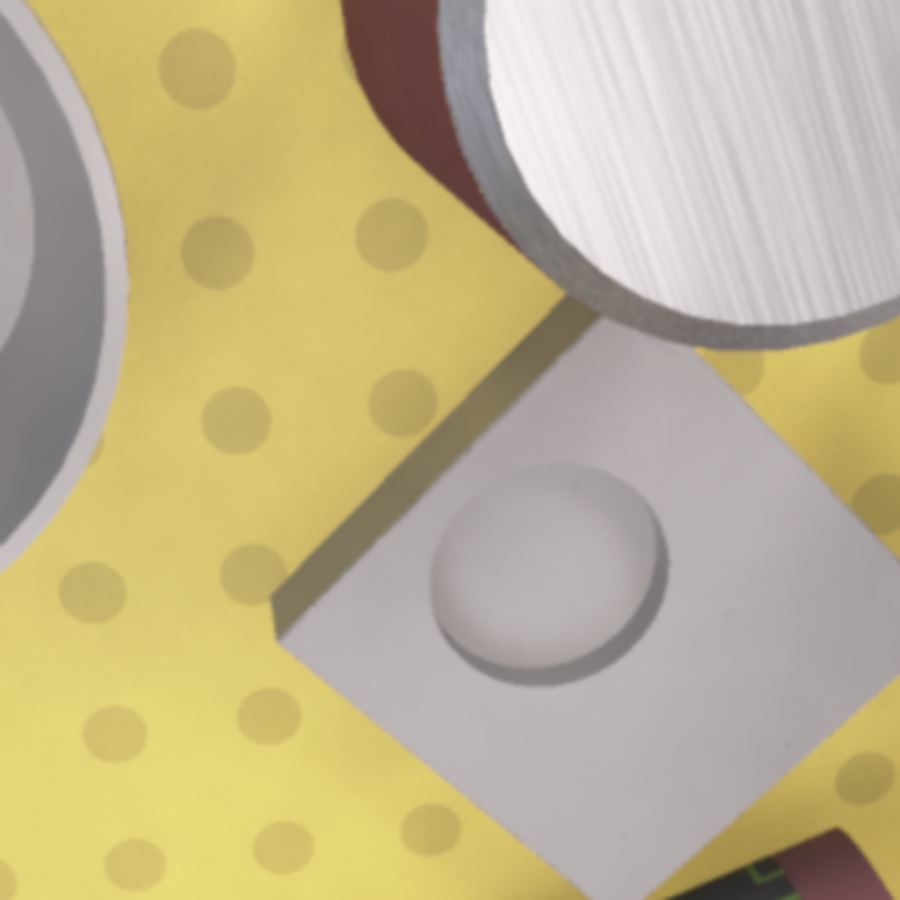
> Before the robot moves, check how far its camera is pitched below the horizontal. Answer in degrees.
70°
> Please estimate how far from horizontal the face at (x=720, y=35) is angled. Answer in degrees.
0°
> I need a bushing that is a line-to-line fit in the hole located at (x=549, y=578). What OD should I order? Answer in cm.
4.4 centimeters
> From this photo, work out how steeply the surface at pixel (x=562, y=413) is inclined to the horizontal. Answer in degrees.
0°
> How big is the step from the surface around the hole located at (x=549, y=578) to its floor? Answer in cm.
0.8 centimeters
